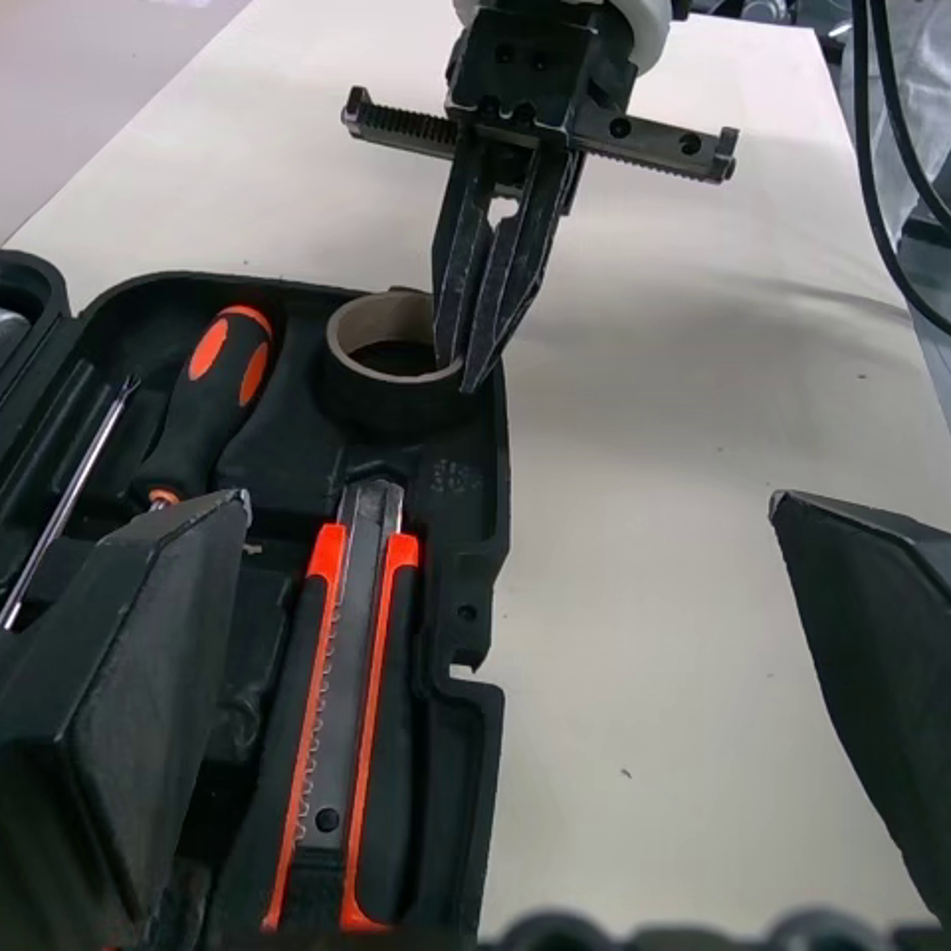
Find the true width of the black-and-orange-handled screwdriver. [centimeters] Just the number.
2.3
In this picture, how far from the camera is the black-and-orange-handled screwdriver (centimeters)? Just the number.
24.4
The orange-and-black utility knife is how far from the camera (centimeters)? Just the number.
19.1
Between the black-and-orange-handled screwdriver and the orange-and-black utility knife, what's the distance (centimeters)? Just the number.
11.1
